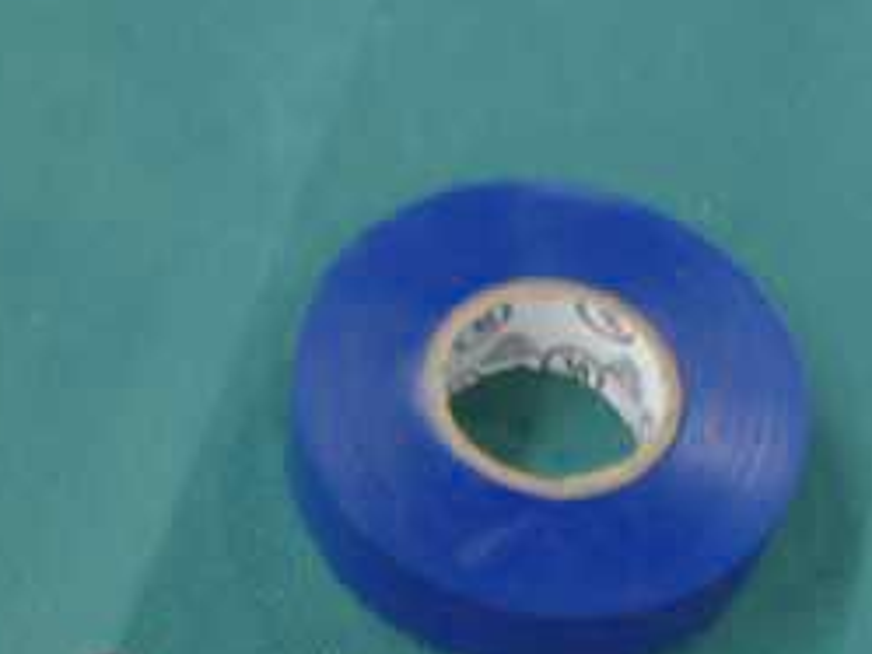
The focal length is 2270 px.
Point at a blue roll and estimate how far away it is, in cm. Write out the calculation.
Location: (499, 561)
Edges: (295, 424), (807, 424)
Span in pixels = 807 - 295 = 512 px
Physical span: about 7.3 cm
Distance from the camera = focal length * physical span / span in pixels = 2270 * 7.3 / 512 = 32.4 cm
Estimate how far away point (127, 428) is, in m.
0.33
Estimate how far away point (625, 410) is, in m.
0.34
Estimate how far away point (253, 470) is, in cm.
32.7
